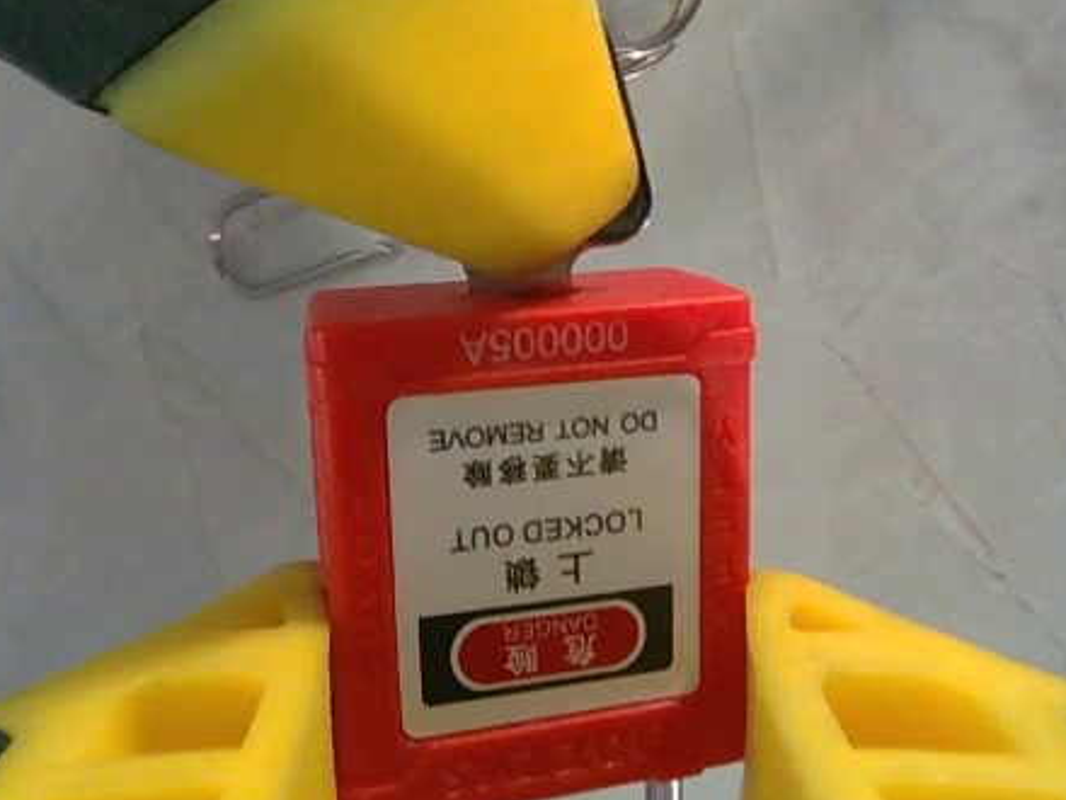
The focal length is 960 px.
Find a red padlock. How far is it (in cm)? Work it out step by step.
Position in the image: (531, 464)
Opposite edges: (527, 302), (561, 793)
Size in pixels = sqrt((561 - 527)**2 + (793 - 302)**2) = 492 px
True size ~ 4.1 cm
Depth = focal length * true size / size in pixels = 960 * 4.1 / 492 = 8.0 cm
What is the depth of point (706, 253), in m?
0.22
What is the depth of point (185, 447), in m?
0.27
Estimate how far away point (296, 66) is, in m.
0.06
